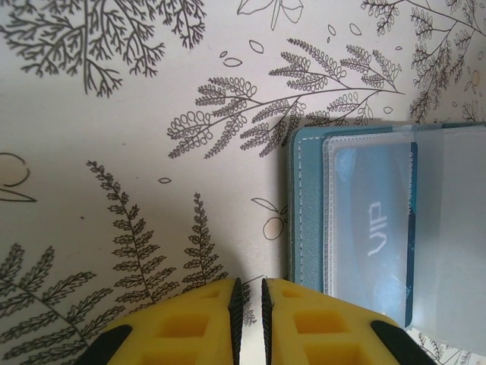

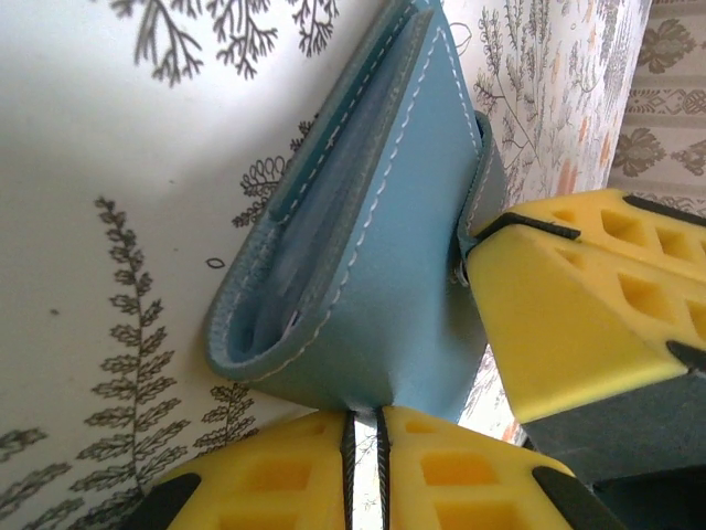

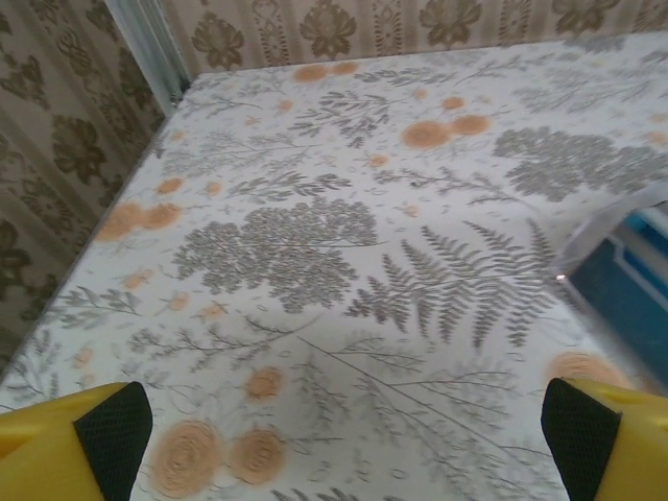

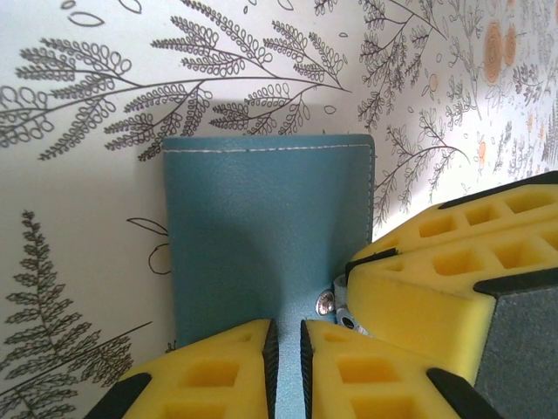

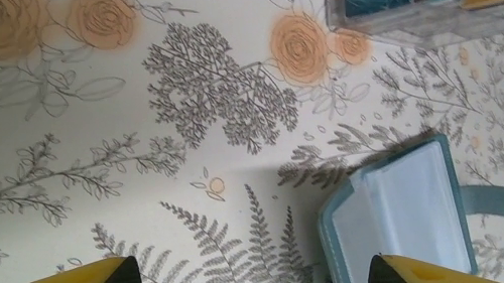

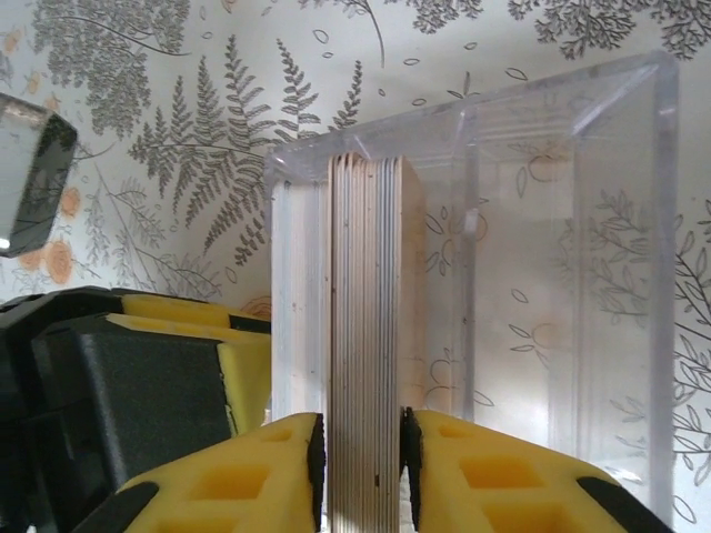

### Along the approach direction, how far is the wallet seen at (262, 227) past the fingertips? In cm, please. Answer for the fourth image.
0.8cm.

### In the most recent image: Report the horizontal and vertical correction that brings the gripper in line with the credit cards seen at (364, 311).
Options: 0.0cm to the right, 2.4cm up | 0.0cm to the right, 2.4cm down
0.0cm to the right, 2.4cm up

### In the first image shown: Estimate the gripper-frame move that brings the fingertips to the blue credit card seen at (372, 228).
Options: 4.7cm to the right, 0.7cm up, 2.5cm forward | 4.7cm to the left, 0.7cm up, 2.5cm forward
4.7cm to the right, 0.7cm up, 2.5cm forward

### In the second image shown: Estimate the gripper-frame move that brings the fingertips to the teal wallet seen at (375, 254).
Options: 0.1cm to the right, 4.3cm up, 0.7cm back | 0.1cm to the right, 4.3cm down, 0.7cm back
0.1cm to the right, 4.3cm up, 0.7cm back

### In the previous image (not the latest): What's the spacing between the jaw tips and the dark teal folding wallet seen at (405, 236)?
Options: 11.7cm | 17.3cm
17.3cm

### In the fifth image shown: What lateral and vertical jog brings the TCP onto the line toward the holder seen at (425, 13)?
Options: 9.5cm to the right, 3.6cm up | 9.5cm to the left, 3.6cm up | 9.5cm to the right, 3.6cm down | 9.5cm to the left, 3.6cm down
9.5cm to the right, 3.6cm up

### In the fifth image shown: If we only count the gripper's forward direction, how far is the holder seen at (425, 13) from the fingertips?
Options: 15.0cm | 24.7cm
15.0cm

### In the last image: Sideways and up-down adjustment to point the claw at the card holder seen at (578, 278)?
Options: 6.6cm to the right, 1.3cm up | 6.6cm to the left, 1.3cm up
6.6cm to the right, 1.3cm up

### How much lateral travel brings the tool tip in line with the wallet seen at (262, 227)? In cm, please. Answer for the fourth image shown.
0.7cm to the left.

